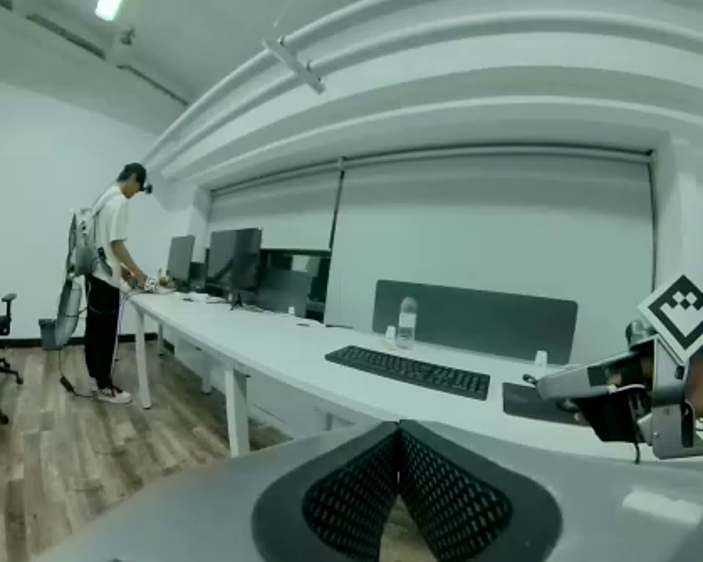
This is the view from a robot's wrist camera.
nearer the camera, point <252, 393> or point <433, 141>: Point <433, 141>.
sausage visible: No.
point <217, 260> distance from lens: 65.2 in.
